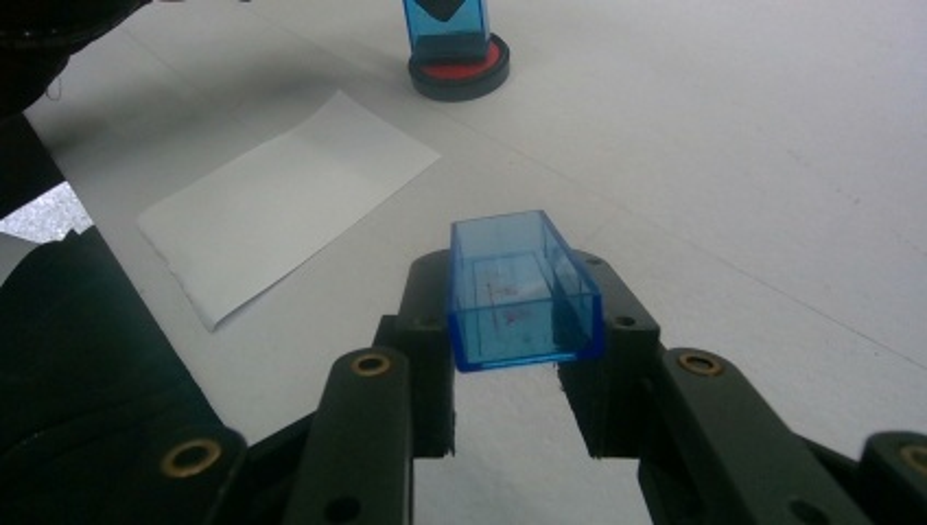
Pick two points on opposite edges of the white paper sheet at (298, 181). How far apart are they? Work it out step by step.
Physical size ~ 15.0 cm
Edges: (172, 275), (379, 121)
Size in pixels = sqrt((379 - 172)**2 + (275 - 121)**2) = 258 px
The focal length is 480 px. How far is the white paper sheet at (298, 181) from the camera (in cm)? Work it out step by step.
Depth = focal length * physical size / size in pixels = 480 * 15.0 / 258 = 27.9 cm
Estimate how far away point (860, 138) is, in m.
0.248
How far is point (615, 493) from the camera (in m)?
0.165
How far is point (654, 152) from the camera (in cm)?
26.0
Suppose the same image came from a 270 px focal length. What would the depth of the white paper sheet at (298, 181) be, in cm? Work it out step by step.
Depth = focal length * physical size / size in pixels = 270 * 15.0 / 258 = 15.7 cm
